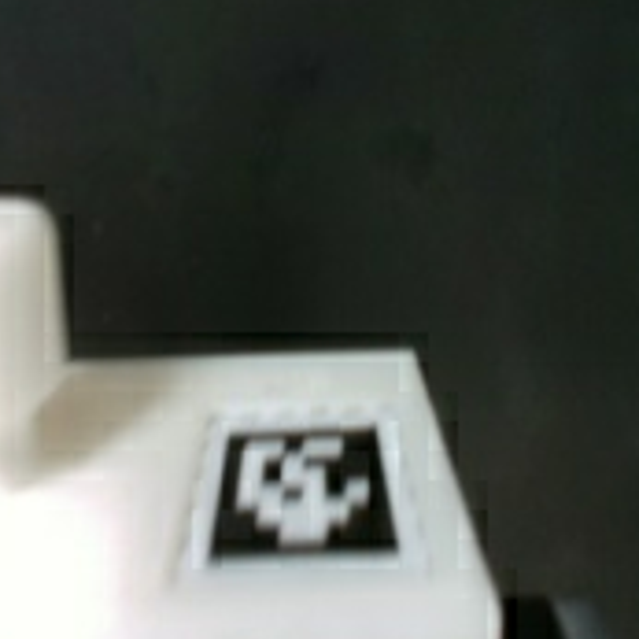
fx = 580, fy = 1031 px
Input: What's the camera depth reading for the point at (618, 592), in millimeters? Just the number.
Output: 157
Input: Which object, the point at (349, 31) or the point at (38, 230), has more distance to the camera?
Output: point at (349, 31)
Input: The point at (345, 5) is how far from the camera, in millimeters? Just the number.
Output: 127
